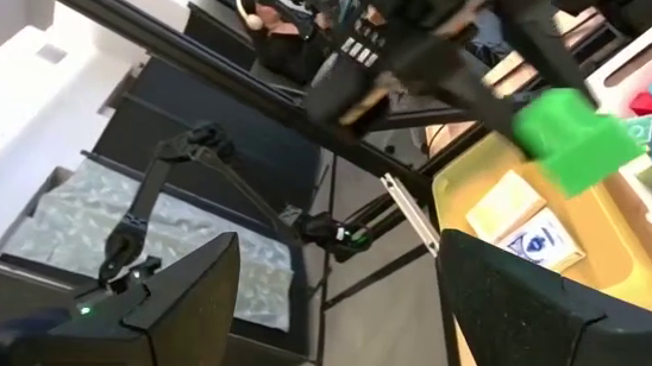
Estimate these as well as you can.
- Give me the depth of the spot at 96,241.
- roughly 209.1 cm
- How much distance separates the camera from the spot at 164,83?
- roughly 314.0 cm
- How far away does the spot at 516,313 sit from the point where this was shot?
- roughly 7.4 cm
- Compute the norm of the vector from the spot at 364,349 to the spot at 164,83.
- roughly 254.4 cm
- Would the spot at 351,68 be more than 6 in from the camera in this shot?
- yes
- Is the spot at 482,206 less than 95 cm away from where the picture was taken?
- yes
